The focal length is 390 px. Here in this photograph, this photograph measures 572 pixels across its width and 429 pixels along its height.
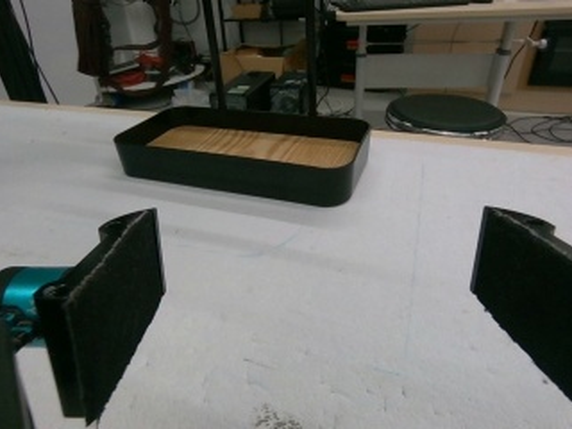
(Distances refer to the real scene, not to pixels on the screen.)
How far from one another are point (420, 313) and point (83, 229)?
0.706 feet

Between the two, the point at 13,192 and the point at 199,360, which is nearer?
the point at 199,360

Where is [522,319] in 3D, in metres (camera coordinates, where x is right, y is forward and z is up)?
(0.052, 0.087, -0.023)

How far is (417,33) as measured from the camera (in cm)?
221.0

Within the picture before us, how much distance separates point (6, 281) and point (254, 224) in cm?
18.5

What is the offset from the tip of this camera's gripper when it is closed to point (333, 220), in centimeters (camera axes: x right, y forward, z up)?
(2.5, 14.3, 0.2)

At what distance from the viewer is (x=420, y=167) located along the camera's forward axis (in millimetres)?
315

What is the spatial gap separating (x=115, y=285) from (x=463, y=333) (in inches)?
6.13

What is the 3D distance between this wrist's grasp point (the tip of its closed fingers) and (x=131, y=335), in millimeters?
53

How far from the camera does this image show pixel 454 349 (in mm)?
168

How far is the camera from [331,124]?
13.43 inches

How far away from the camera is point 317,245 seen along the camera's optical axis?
0.764 ft

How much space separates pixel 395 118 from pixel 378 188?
85.1 centimetres

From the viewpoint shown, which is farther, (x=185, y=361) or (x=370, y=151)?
(x=370, y=151)

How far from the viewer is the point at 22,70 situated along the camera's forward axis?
4.065 feet

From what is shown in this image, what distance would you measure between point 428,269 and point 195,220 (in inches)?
5.85

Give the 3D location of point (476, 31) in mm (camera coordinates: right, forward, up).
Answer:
(1013, 2077, 976)

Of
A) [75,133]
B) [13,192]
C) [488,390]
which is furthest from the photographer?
[75,133]

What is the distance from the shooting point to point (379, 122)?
2.169 m

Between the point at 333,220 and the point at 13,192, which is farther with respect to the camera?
the point at 13,192

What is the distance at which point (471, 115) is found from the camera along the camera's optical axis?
3.422 ft

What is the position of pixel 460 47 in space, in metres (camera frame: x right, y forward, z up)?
(0.957, 2.145, 0.919)

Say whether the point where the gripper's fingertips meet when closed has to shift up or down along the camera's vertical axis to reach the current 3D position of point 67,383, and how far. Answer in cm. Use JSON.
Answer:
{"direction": "down", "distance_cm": 2.2}

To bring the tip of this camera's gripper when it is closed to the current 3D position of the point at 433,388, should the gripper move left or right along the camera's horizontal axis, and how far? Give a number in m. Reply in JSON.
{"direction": "right", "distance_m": 0.052}

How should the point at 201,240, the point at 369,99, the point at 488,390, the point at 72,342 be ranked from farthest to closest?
the point at 369,99 → the point at 201,240 → the point at 488,390 → the point at 72,342

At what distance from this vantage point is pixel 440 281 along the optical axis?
204 millimetres

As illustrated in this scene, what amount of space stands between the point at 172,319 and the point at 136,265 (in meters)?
0.112
